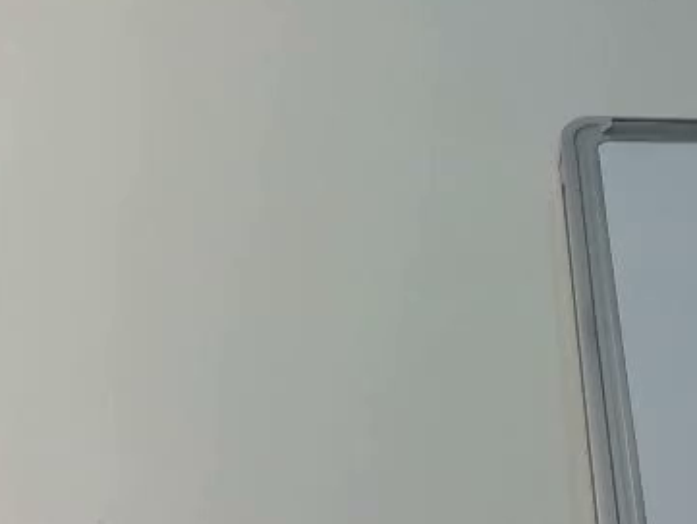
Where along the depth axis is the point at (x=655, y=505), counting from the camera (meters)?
0.438
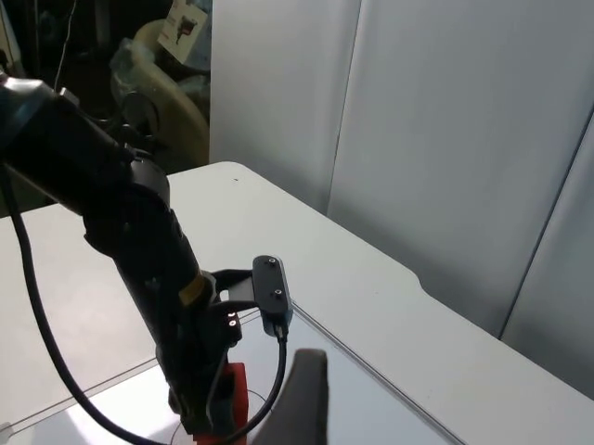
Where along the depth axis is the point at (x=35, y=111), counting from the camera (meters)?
0.319
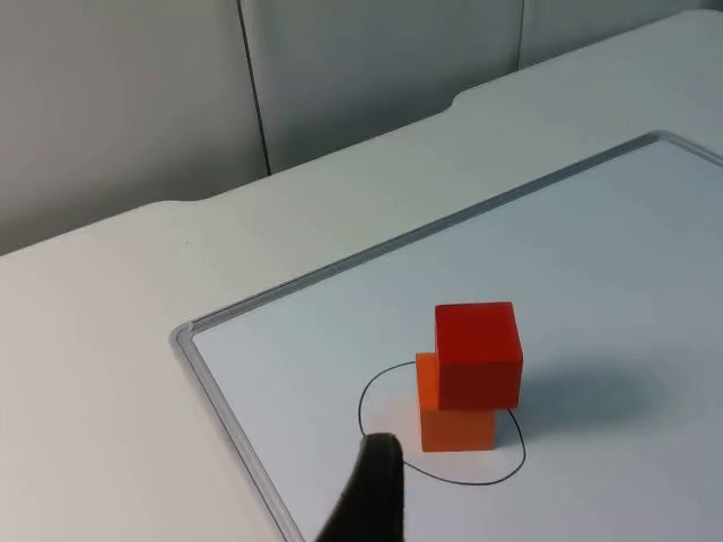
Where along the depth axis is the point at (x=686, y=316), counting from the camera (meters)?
0.561
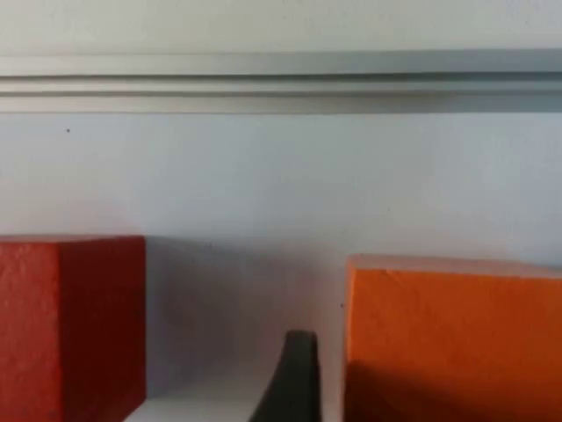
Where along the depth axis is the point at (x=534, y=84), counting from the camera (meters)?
0.153
